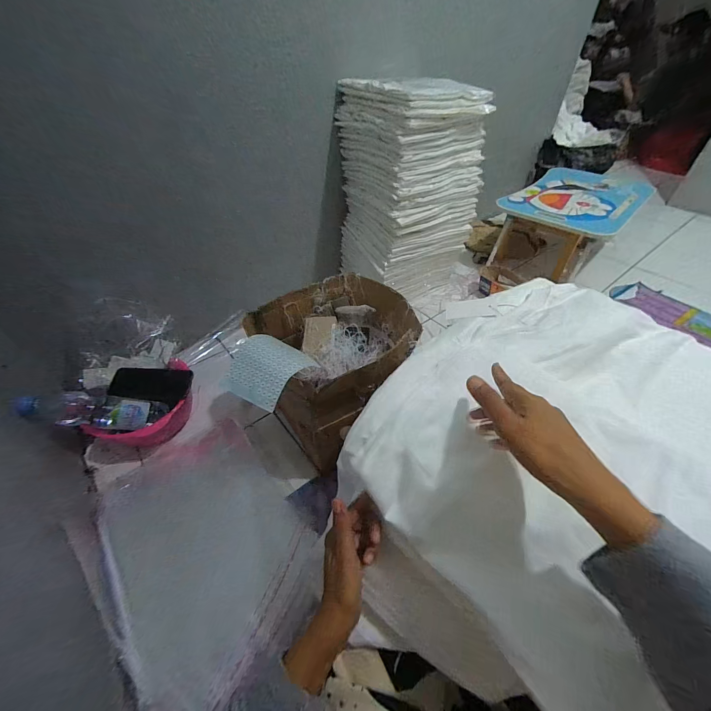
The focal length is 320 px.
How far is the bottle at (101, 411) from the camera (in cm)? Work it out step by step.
Opposite edges: (16, 402), (162, 417)
True span ≈ 30.4 cm
Span in pixels = √((162 - 16)² + (417 - 402)²) = 147 px
Distance from the camera = focal length × true span / span in pixels = 320 × 30.4 / 147 = 66.2 cm
